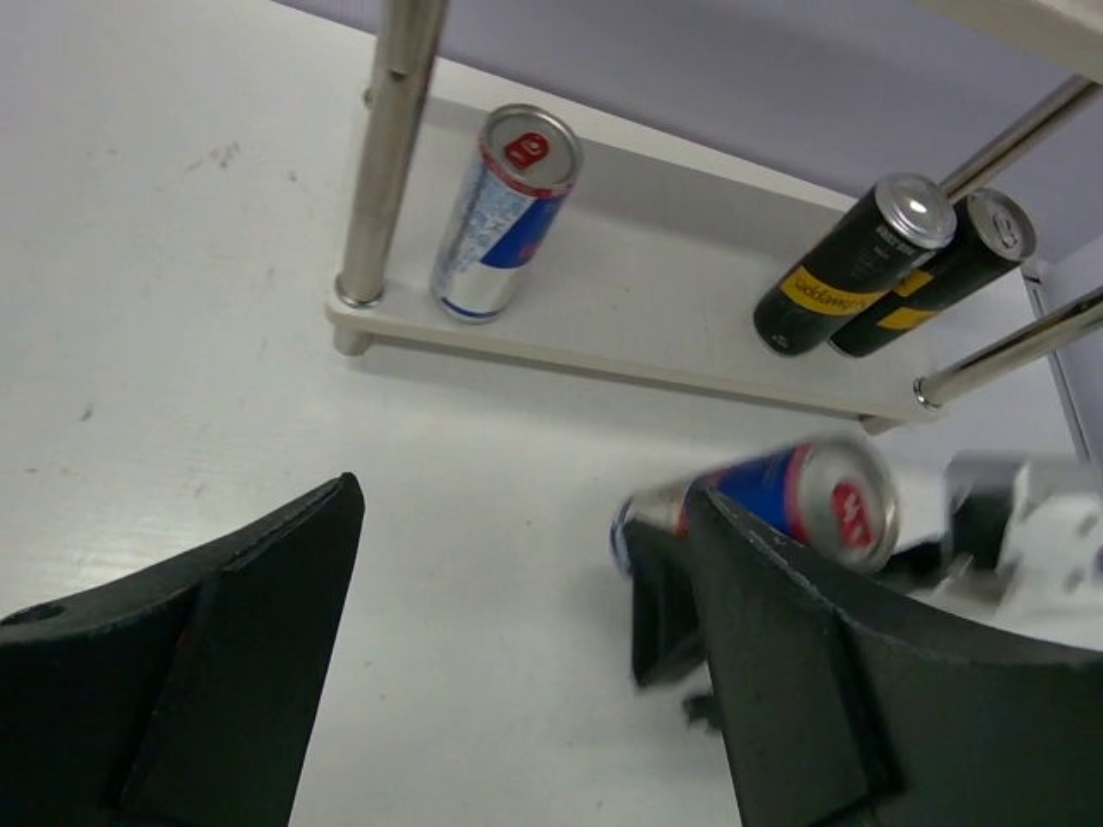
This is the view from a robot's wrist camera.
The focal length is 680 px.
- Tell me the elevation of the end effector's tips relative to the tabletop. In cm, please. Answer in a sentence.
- The tool tip's height over the tabletop is 29.7 cm.
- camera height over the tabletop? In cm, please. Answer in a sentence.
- The lens's height over the tabletop is 43.5 cm.
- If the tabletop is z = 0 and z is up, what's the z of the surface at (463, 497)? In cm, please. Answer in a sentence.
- The surface at (463, 497) is 0.0 cm above the tabletop.
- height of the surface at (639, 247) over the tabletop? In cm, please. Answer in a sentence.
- Relative to the tabletop, the height of the surface at (639, 247) is 6.4 cm.
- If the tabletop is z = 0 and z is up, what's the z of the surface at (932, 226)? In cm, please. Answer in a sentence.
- Measured up from the tabletop, the surface at (932, 226) is at 21.0 cm.
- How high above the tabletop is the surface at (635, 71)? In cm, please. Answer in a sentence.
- Measured up from the tabletop, the surface at (635, 71) is at 5.1 cm.
